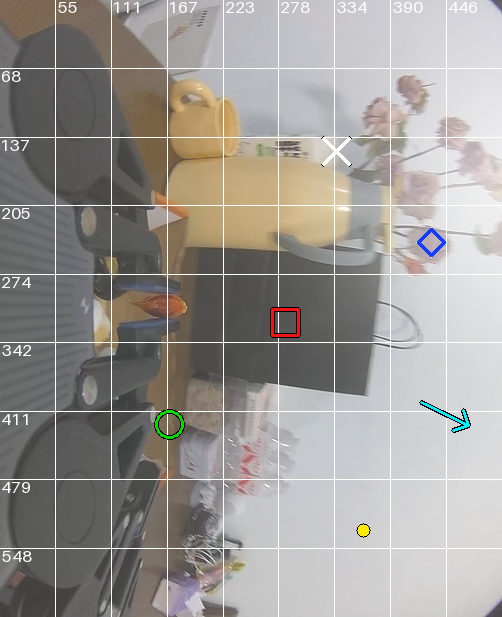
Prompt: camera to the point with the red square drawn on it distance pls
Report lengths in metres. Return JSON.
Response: {"answer_m": 0.490}

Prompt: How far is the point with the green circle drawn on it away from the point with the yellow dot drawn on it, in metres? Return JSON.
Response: {"answer_m": 0.638}

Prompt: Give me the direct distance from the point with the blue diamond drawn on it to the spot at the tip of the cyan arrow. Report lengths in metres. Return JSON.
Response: {"answer_m": 0.466}

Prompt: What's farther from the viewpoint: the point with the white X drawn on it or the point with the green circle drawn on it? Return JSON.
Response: {"answer": "point with the white X drawn on it"}

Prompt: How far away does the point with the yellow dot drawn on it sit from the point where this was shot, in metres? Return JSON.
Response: {"answer_m": 0.539}

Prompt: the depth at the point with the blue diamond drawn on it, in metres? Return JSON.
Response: {"answer_m": 0.349}

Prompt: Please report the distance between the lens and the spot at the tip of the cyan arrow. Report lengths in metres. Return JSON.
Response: {"answer_m": 0.477}

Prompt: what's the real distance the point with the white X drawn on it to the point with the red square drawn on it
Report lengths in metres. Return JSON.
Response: {"answer_m": 0.312}

